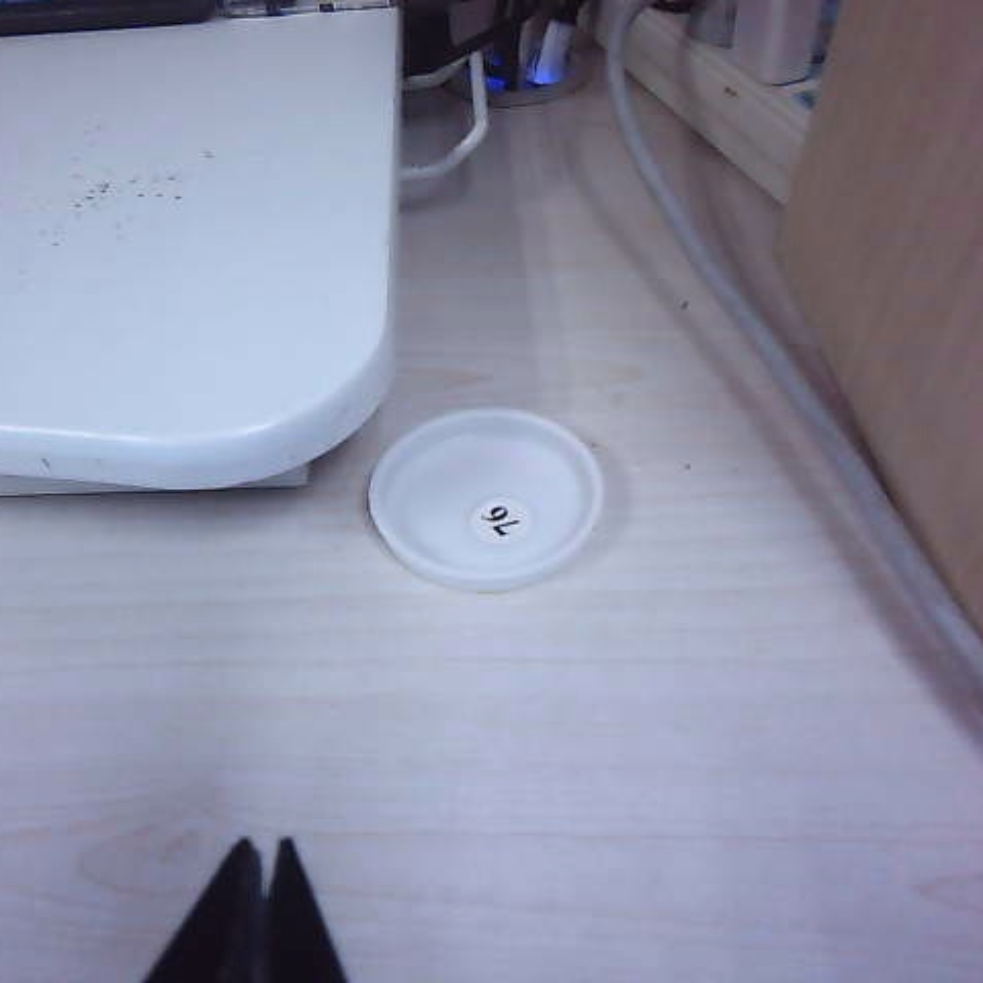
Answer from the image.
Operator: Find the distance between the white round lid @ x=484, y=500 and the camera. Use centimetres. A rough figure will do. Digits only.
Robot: 28
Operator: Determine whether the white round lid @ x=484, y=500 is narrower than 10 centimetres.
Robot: Yes.
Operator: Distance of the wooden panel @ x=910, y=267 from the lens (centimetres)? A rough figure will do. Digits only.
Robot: 25
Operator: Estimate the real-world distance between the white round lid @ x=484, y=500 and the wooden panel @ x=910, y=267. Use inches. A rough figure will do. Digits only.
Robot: 5
